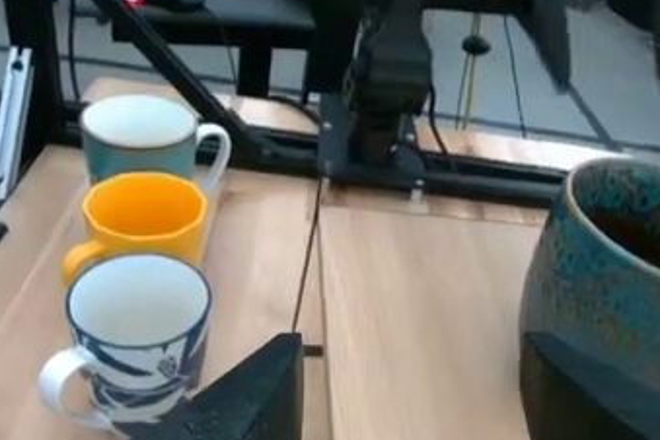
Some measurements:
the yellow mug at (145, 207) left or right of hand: left
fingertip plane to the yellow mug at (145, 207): 393mm
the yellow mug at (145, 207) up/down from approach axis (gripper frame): down: 93mm
